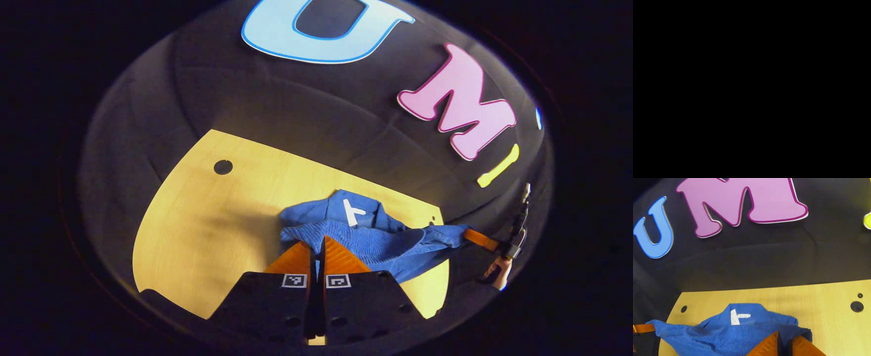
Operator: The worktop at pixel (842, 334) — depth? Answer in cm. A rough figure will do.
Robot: 24 centimeters
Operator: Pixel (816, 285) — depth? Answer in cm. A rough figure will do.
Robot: 45 centimeters
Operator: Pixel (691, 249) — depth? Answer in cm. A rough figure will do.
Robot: 46 centimeters
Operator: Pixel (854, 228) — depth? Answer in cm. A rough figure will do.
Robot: 24 centimeters
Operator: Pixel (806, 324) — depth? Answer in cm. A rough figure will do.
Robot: 32 centimeters
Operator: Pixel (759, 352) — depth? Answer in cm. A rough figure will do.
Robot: 8 centimeters
